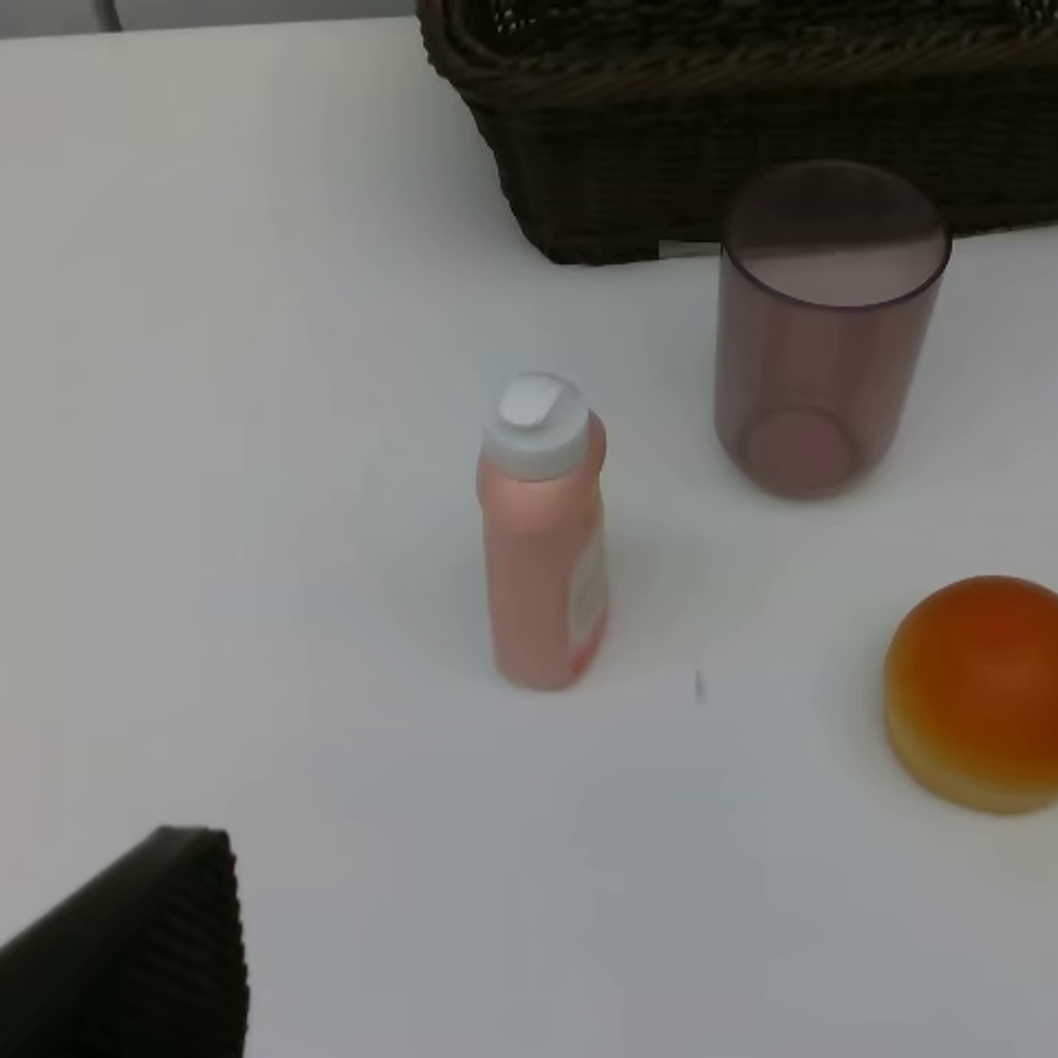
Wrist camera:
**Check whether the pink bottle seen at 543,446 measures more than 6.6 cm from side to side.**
no

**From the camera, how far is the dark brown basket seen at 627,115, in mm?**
463 mm from the camera.

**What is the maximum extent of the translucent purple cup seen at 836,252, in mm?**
It's 111 mm long.

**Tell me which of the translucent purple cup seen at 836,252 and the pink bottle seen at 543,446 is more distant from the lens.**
Probably the translucent purple cup.

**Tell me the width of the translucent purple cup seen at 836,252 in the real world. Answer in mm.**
The translucent purple cup seen at 836,252: about 62 mm.

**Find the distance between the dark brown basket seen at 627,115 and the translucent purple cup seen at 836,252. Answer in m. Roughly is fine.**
Looks like 0.10 m.

